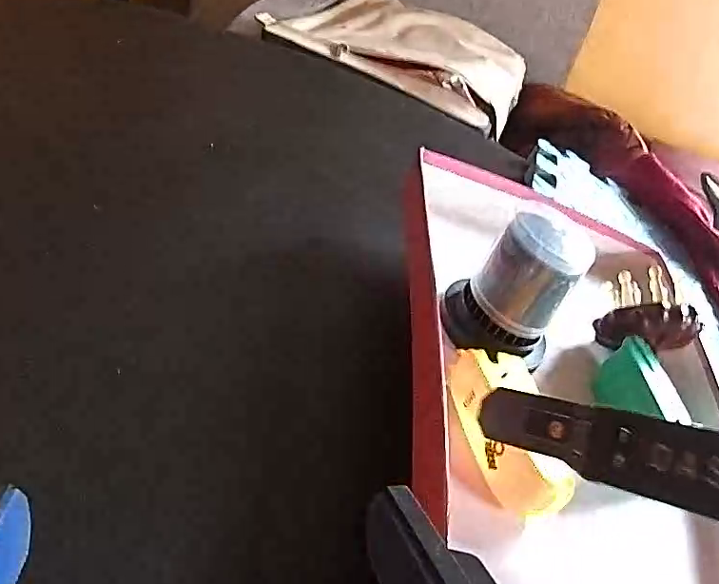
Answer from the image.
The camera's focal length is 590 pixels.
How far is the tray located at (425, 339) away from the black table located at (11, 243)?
202 millimetres

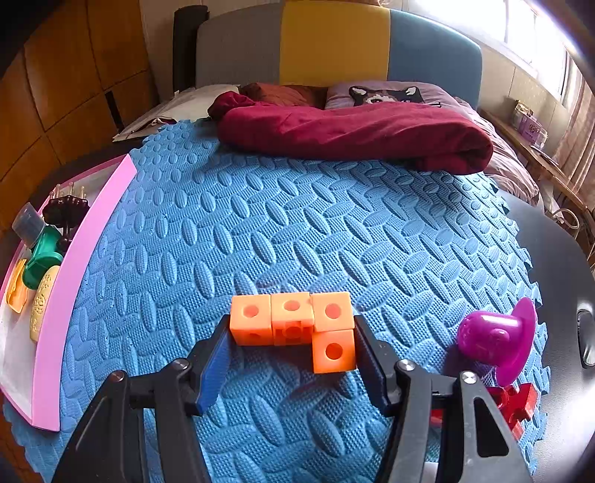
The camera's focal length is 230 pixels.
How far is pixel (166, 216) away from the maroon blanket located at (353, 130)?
197 millimetres

